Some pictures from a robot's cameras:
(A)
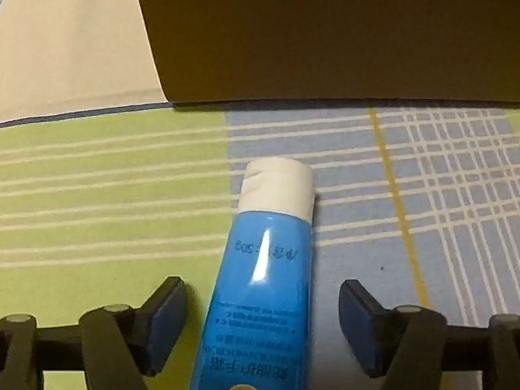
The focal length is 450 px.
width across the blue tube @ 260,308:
3.2 cm.
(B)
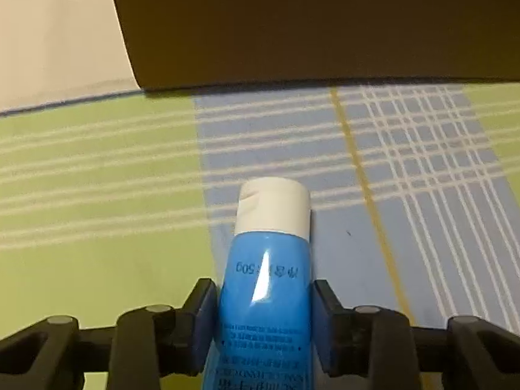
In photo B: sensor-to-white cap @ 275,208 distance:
15.6 cm.
